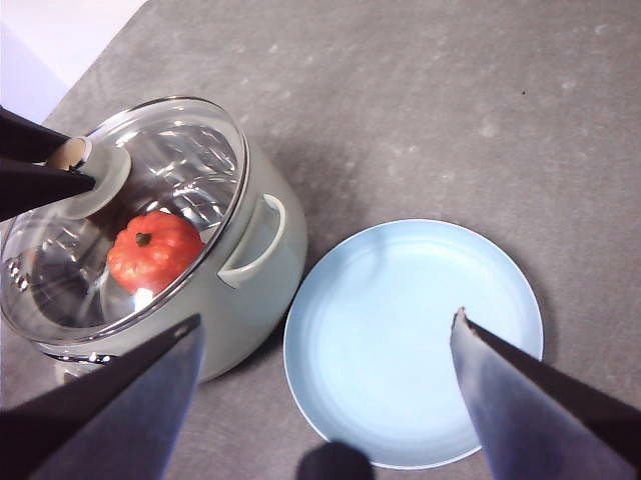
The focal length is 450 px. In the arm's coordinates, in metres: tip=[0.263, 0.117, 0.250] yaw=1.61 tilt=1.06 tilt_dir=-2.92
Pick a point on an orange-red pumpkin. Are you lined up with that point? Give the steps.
Orange-red pumpkin: at (153, 250)
Going straight down, the gripper lands at: (431, 476)
Gap right in the picture ≈ -0.193 m
Gap up in the picture ≈ 0.160 m
Picture right, in the arm's axes = (cos(yaw), sin(yaw)) = (cos(1.61), sin(1.61)) = (-0.039, 0.999)
Picture up, in the arm's axes = (-sin(yaw), cos(yaw)) = (-0.999, -0.039)
Move = gap right × picture right + gap up × picture up = -0.193 × (-0.039, 0.999) + 0.160 × (-0.999, -0.039) = (-0.152, -0.199) m
Goal = tip + move = (0.263, 0.117) + (-0.152, -0.199) = (0.111, -0.082) m
Length of the move = √((-0.152)² + (-0.199)²) = 0.250 m
Lined up (within 0.02 m)? 0.250 ≥ 0.02, so no
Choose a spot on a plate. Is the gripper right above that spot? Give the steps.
Plate: at (401, 340)
Going straight down, the gripper lands at: (431, 476)
Gap right in the picture ≈ -0.009 m
Gap up in the picture ≈ 0.098 m
Picture right, in the arm's axes = (cos(yaw), sin(yaw)) = (cos(1.61), sin(1.61)) = (-0.039, 0.999)
Picture up, in the arm's axes = (-sin(yaw), cos(yaw)) = (-0.999, -0.039)
Move = gap right × picture right + gap up × picture up = -0.009 × (-0.039, 0.999) + 0.098 × (-0.999, -0.039) = (-0.098, -0.013) m
Goal = tip + move = (0.263, 0.117) + (-0.098, -0.013) = (0.165, 0.104) m
Length of the move = √((-0.098)² + (-0.013)²) = 0.099 m
Lined up (within 0.02 m)? 0.099 ≥ 0.02, so no
